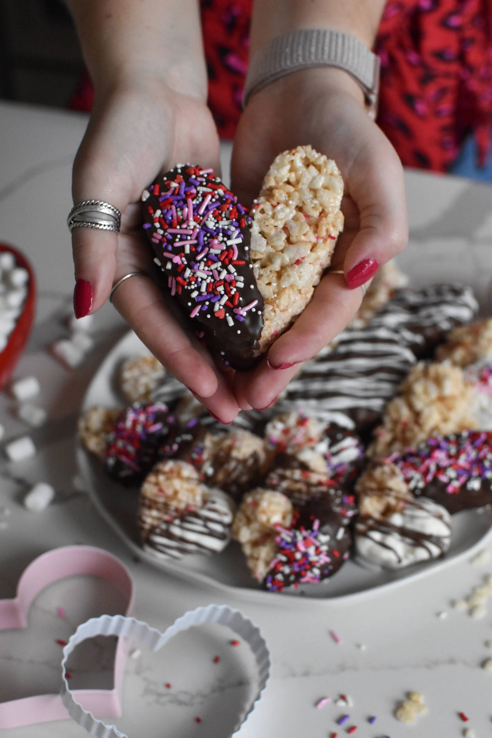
Operator: how wide the chocolate-dipped heart treat at column 246, row 248 is (mm)?
Robot: 93 mm
Operator: How long is the stacked silver ring at column 94, row 216 please (mm)?
Robot: 22 mm
